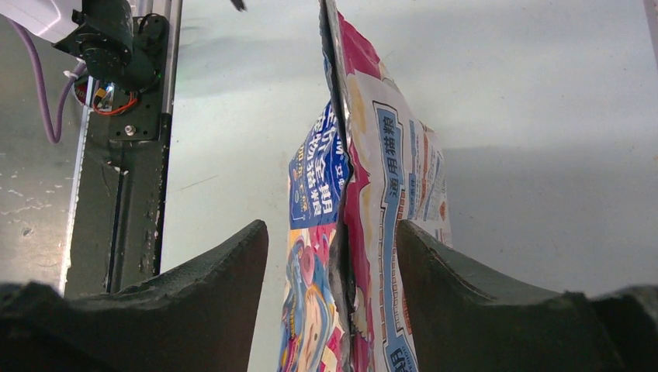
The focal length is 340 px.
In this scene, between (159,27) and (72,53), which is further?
(159,27)

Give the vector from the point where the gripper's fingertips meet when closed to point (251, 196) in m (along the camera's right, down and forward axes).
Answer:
(-0.110, -0.004, 0.312)

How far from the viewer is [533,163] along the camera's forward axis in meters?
0.457

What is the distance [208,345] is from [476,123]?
472 mm

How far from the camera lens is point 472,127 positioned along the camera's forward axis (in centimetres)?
46.9

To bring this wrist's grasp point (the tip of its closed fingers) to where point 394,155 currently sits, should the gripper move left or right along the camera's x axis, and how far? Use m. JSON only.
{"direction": "right", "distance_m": 0.038}

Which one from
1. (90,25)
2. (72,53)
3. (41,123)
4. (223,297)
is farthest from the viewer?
(41,123)

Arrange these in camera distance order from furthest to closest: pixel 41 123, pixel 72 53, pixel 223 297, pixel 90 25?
pixel 41 123, pixel 72 53, pixel 90 25, pixel 223 297

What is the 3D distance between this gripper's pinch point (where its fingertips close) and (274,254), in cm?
31.4

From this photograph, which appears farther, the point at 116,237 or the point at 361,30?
the point at 361,30

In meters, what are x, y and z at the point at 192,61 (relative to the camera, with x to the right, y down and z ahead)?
(-0.212, -0.189, 0.503)

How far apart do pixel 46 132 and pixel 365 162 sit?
545mm

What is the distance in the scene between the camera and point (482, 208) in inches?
17.61

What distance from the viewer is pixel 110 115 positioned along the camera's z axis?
0.475m

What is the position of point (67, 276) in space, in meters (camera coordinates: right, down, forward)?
(-0.356, 0.121, 0.444)

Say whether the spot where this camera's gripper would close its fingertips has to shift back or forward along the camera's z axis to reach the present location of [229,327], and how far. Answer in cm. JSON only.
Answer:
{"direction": "back", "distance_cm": 5.4}

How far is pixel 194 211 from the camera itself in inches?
18.10

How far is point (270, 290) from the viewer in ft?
1.432

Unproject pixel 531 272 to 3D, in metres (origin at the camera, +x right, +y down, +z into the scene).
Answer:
(0.258, 0.112, 0.430)

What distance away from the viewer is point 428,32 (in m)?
0.499

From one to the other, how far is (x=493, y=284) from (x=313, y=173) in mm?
174

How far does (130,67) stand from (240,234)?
1.382 ft

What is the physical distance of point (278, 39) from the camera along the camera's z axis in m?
0.505

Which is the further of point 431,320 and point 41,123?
point 41,123

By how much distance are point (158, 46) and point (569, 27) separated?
0.616 m

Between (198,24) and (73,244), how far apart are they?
36.7cm

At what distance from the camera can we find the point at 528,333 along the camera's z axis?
1.97 inches
